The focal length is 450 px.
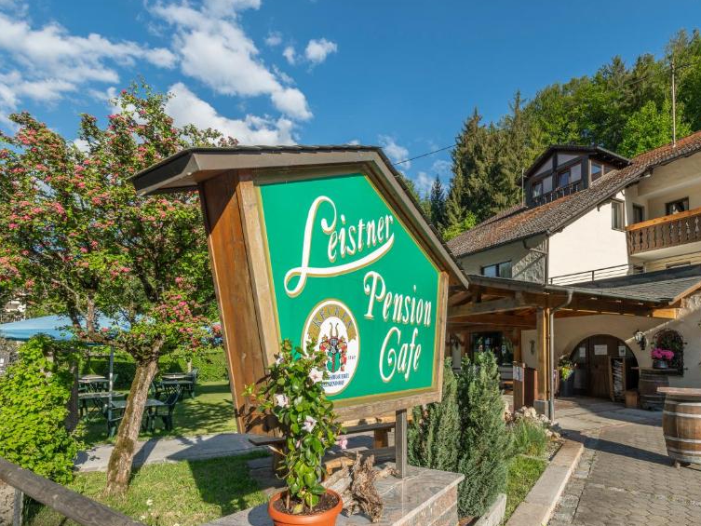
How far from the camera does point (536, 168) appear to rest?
21.7 meters

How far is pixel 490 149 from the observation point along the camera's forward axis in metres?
36.1

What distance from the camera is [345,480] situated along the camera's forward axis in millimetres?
2425

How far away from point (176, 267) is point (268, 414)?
16.1 feet

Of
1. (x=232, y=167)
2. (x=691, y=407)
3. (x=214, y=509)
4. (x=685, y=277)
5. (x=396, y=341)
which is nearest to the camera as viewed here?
(x=232, y=167)

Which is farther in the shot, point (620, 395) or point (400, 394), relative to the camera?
point (620, 395)

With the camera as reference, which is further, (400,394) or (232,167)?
(400,394)

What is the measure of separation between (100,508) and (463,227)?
110ft

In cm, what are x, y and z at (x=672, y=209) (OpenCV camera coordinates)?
(1376, -225, 1849)

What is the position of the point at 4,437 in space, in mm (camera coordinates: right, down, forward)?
(-3696, 1872, 4880)

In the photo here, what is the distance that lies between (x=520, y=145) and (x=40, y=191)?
1444 inches

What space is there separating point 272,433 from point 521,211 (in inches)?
892

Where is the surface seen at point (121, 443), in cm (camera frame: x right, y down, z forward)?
(-289, 229, 569)

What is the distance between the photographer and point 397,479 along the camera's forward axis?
296cm

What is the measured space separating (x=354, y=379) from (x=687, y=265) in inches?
566

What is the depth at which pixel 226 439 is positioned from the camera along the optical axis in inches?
344

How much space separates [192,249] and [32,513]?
3571 mm

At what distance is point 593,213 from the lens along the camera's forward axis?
666 inches

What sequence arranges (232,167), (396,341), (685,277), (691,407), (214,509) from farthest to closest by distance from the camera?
(685,277) → (691,407) → (214,509) → (396,341) → (232,167)

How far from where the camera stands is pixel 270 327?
2242mm

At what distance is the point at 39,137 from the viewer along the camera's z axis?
244 inches

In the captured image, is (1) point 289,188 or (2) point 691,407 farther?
(2) point 691,407

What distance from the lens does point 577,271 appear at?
16.7m
